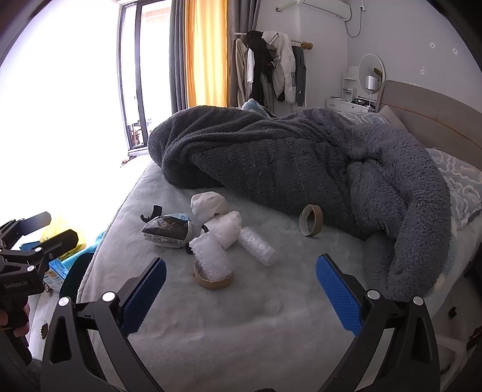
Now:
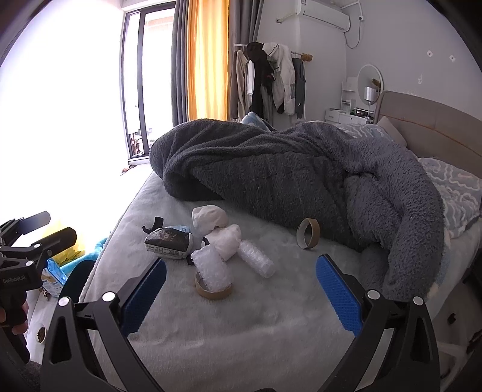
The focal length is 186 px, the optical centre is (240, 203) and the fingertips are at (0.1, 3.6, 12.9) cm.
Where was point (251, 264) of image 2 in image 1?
[252, 252]
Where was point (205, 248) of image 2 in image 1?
[204, 235]
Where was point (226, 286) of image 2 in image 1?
[226, 276]
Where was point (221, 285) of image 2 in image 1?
[221, 274]
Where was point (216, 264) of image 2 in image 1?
[215, 253]
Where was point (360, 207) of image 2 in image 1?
[365, 194]
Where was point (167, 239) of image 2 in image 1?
[165, 227]
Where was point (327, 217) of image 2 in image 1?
[330, 203]
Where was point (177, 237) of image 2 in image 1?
[175, 225]
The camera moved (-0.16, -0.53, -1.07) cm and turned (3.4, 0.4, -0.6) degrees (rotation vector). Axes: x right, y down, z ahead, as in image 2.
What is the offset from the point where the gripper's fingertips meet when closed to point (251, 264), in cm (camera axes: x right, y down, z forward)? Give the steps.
In image 1: (252, 252)
Lens distortion: small
With the camera's turn undone = (252, 252) rotated by (-3.4, -0.4, 0.6) degrees = (250, 264)
Parallax in x = 250 - 251 = -1 px, too small to triangulate
Depth ≈ 25.9 cm
Right of the camera ≈ 1.5 cm
Down from the camera ≈ 8.8 cm
Offset = (right, down, depth) - fingertips = (1.5, 8.8, 25.9) - (0.1, 3.6, 12.9) = (1.4, 5.2, 13.0) cm
Would closing now pinch that exact spot? no
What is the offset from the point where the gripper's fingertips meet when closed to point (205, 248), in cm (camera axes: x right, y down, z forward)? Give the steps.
In image 1: (204, 235)
Lens distortion: small
With the camera's turn undone = (204, 235) rotated by (-3.4, -0.4, 0.6) degrees = (202, 246)
Parallax in x = 202 - 205 = -3 px, too small to triangulate
Depth ≈ 24.1 cm
Right of the camera ≈ -4.7 cm
Down from the camera ≈ 6.0 cm
Offset = (right, down, depth) - fingertips = (-4.7, 6.0, 24.1) - (0.1, 3.6, 12.9) = (-4.8, 2.4, 11.2) cm
Would closing now pinch that exact spot? no
